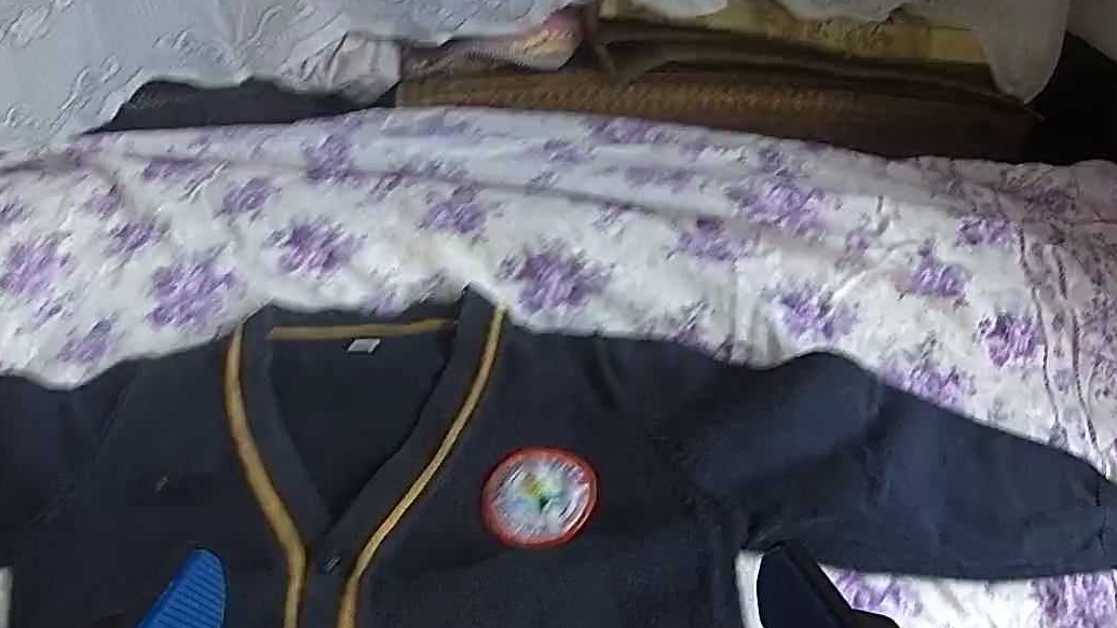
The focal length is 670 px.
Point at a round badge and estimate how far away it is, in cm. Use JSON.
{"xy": [540, 494], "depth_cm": 31.3}
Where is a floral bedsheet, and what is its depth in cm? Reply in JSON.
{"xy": [1031, 300], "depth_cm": 35.2}
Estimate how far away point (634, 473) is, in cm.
31.8
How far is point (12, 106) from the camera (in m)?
0.558
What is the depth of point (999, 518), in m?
0.282
